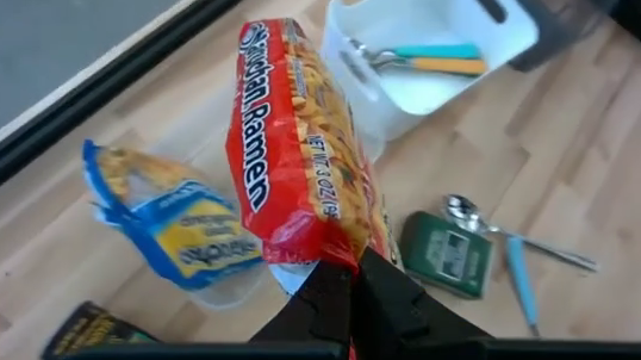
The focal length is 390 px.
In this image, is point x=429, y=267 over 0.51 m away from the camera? Nope.
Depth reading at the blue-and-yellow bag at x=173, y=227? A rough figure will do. 0.24 m.
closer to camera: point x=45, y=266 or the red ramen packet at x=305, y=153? The red ramen packet at x=305, y=153.
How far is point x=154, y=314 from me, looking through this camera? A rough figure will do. 0.31 m.
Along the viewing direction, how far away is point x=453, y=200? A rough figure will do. 0.39 m.
